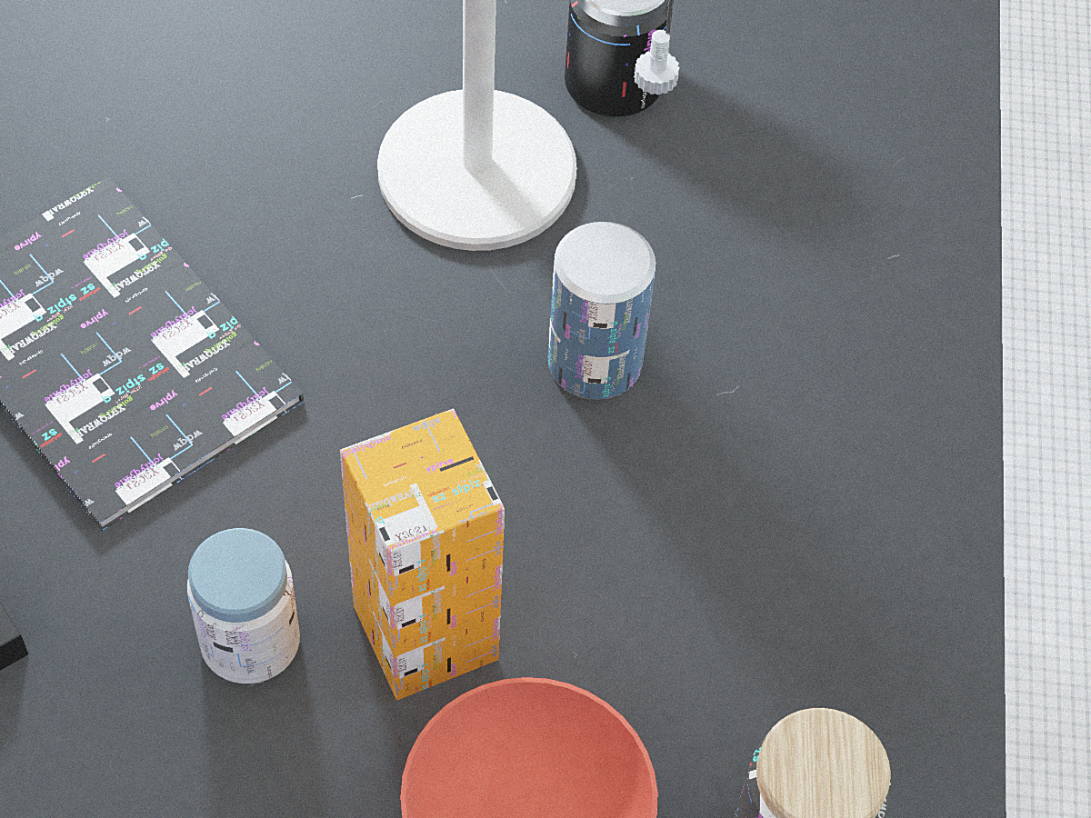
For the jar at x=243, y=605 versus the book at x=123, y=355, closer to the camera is the jar.
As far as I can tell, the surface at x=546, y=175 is 5.0 feet from the camera.
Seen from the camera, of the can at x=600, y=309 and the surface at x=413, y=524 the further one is the can at x=600, y=309.
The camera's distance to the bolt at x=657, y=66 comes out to 4.4 feet.
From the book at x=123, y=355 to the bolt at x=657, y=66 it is 1.4 feet.
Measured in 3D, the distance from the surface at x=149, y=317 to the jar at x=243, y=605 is 1.0 feet.
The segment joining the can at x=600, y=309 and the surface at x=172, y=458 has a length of 1.0 feet.
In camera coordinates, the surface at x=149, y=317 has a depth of 4.7 feet.
